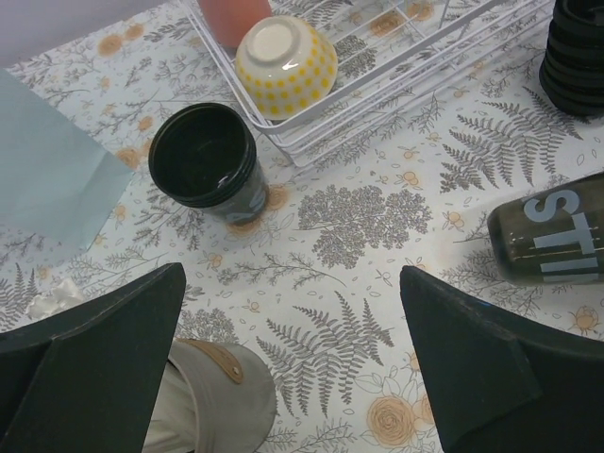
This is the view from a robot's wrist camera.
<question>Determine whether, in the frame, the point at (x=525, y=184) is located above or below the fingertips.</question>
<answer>Above.</answer>
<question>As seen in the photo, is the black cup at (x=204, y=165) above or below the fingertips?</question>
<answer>Above.</answer>
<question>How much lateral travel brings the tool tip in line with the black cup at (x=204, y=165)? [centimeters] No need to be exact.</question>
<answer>Left 9 centimeters.</answer>
